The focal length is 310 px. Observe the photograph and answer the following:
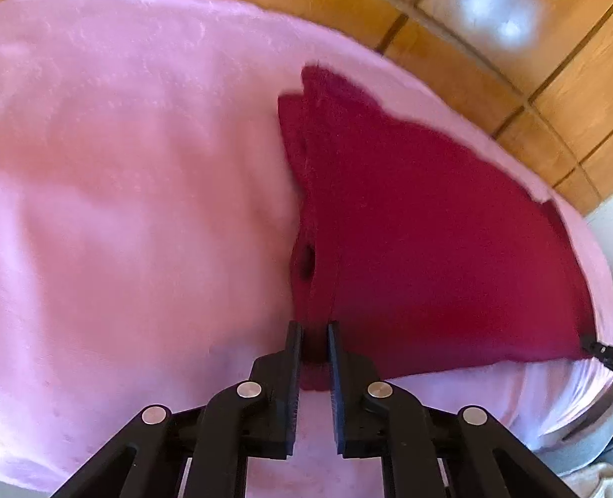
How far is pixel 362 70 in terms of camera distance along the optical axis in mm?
403

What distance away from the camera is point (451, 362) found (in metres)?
0.16

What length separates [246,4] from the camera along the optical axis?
37.6cm

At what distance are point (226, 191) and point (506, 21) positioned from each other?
25.71 inches

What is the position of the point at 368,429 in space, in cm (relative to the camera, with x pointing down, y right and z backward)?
(4.5, 1.5, -6.7)

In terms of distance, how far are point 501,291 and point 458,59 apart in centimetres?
54.6

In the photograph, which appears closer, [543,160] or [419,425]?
[419,425]

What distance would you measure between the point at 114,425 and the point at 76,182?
0.12 metres

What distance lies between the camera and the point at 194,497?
0.136ft

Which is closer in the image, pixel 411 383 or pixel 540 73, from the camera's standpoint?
pixel 411 383

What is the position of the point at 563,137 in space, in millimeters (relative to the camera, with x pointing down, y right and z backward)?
(-325, 737, -615)

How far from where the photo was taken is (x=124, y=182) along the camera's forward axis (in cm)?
13.9

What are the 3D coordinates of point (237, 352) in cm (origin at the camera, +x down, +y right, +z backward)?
(4.2, -2.8, -11.9)

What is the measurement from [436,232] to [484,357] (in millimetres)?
88

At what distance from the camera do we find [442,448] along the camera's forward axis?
61 mm

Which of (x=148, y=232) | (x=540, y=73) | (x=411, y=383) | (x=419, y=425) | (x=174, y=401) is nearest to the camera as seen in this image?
(x=419, y=425)

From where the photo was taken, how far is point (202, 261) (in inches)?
5.31

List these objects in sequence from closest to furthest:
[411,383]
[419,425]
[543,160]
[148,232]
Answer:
[419,425], [148,232], [411,383], [543,160]

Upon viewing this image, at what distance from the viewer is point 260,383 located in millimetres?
79

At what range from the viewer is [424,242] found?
0.17 metres

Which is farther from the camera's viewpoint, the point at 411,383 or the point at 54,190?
the point at 411,383

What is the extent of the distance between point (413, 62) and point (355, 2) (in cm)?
17.4

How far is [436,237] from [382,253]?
0.05m
